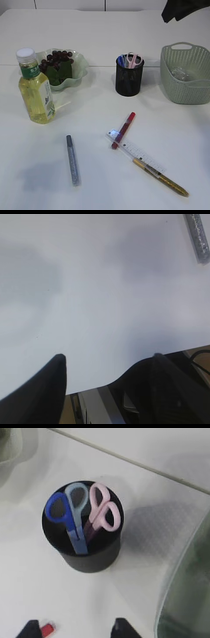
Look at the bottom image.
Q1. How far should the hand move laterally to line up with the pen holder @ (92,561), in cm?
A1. Right 2.3 centimeters.

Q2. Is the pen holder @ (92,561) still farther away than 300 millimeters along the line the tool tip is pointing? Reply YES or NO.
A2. NO.

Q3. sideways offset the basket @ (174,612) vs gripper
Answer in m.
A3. Right 0.125 meters.

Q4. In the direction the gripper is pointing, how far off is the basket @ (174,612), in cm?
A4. 20.7 centimeters.

